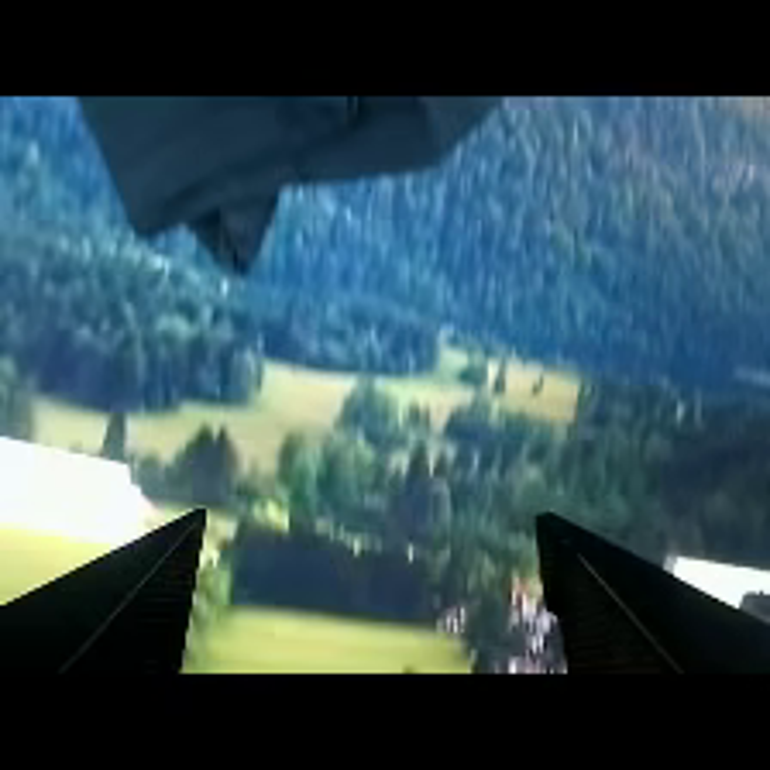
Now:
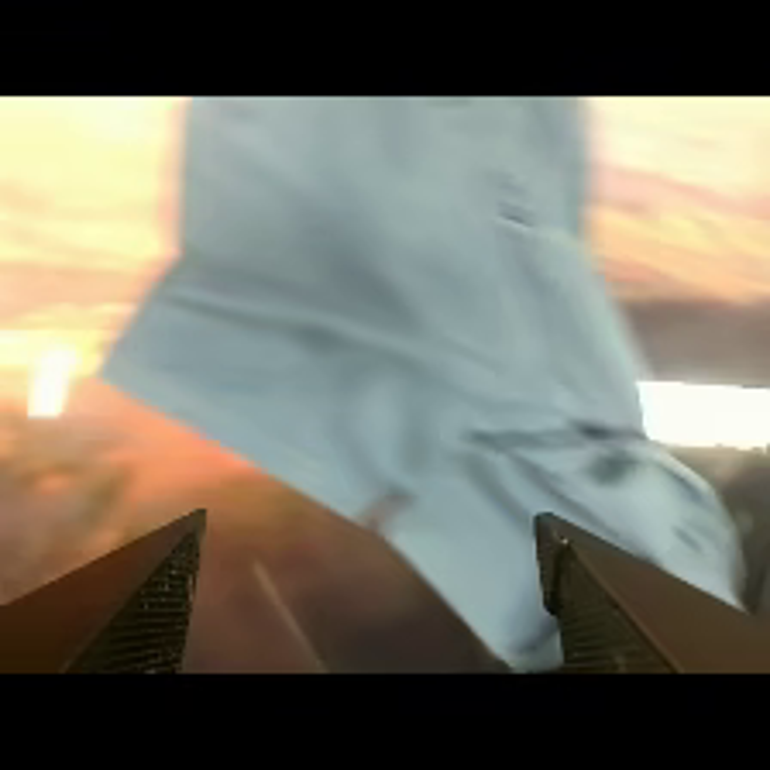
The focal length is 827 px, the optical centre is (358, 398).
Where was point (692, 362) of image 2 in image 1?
out of view
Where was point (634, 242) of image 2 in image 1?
out of view
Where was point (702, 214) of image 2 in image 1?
out of view
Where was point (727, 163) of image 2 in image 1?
out of view
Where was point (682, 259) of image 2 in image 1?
out of view
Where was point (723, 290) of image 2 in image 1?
out of view
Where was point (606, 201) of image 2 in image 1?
out of view
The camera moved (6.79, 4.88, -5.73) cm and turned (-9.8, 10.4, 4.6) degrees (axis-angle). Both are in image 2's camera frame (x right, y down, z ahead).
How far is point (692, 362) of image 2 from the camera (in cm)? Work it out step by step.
Same point in image 1: out of view, so can't triangulate
Depth by eye: about 53.9 cm
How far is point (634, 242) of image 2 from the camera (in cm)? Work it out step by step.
Same point in image 1: out of view, so can't triangulate
Depth by eye: about 50.7 cm
